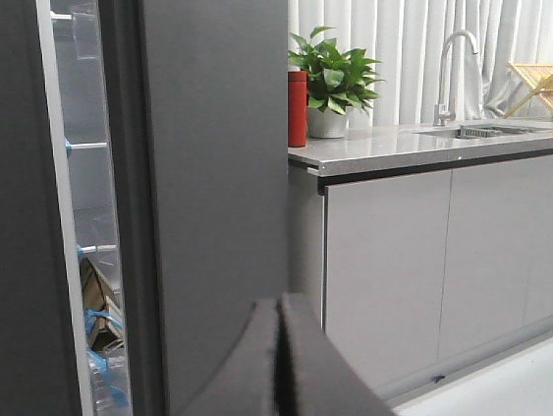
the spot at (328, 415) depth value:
2.6 inches
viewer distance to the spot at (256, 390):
2.9 inches
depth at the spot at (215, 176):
36.3 inches
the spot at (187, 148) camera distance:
34.2 inches
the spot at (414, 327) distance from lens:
59.7 inches
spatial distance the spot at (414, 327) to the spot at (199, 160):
38.0 inches
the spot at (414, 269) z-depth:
57.6 inches
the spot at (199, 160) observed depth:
35.1 inches
